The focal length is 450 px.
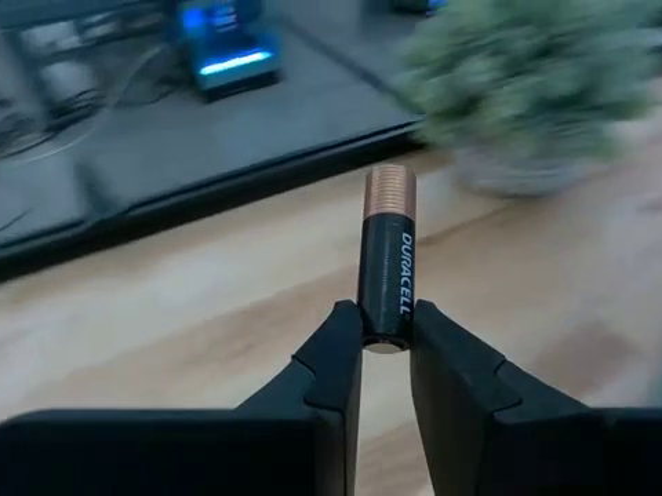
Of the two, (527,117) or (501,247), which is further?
(501,247)

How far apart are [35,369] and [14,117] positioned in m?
2.902

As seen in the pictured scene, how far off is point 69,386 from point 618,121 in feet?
1.085

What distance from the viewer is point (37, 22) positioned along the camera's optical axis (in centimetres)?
222.6

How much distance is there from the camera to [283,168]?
0.342m

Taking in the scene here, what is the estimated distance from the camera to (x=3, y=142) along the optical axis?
7.817ft

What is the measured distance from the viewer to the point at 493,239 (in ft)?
0.949

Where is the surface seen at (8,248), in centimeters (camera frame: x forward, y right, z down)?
(29.2, -20.8, 0.1)

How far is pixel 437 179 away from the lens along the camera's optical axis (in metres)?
0.342

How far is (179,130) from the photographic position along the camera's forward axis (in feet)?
7.663

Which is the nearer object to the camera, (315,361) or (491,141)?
(315,361)

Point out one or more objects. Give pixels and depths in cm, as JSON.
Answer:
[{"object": "single battery", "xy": [389, 255], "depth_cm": 10.8}]

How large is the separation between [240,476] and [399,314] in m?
0.069

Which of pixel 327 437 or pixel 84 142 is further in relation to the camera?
pixel 84 142

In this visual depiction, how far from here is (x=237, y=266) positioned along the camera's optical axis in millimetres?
290

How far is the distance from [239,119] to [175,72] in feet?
2.679

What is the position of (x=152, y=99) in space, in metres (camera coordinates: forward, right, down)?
(2.636, -1.042, -0.866)

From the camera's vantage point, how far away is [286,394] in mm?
64
